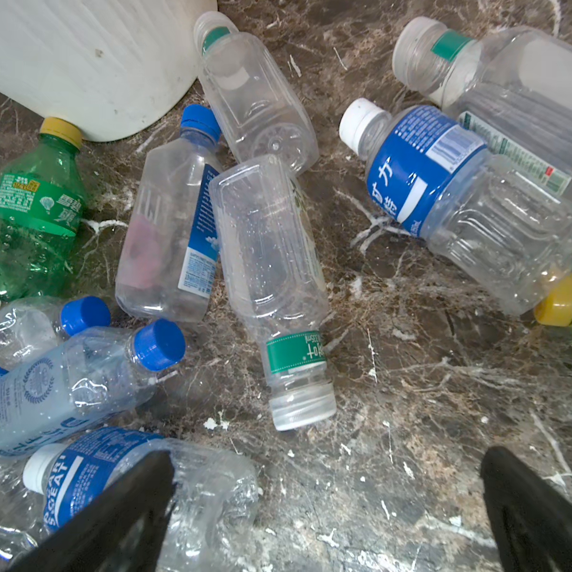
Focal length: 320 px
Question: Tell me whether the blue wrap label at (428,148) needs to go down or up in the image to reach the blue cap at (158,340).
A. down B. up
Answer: A

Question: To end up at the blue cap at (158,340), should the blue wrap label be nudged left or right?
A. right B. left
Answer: B

